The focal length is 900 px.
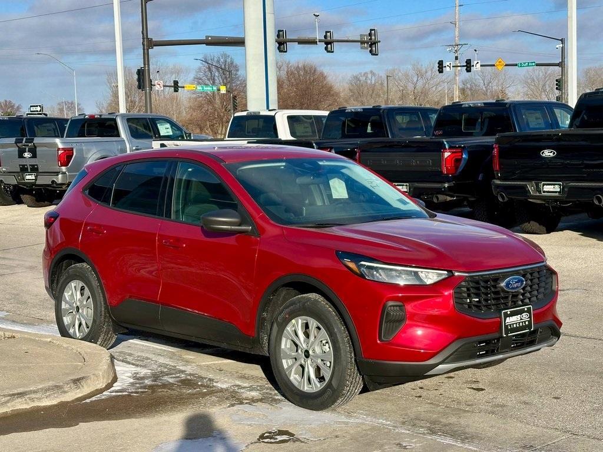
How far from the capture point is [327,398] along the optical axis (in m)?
5.58

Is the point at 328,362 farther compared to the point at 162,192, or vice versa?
the point at 162,192

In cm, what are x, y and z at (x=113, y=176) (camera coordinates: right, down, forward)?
(-157, -42, 750)

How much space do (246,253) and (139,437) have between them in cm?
145

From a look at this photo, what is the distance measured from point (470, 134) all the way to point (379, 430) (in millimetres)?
11830

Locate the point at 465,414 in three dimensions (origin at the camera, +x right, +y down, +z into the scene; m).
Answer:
(1.02, 1.18, 5.59)

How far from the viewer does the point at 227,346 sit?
6297 mm

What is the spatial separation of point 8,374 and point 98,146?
14.8 meters

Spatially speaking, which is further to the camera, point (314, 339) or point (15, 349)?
point (15, 349)

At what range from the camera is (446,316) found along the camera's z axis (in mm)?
5320

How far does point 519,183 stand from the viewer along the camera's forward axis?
42.4ft

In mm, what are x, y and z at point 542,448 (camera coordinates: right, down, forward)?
(1318, 1219, 4898)

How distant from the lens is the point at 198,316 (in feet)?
21.1

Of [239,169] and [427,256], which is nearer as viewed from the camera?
[427,256]

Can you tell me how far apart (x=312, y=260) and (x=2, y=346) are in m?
2.94

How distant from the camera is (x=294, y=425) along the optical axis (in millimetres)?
5418

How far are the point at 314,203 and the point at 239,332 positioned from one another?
1.07 m

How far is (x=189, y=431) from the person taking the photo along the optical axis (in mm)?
5340

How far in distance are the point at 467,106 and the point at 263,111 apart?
560 centimetres

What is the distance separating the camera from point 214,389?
248 inches

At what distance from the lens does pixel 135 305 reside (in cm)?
694
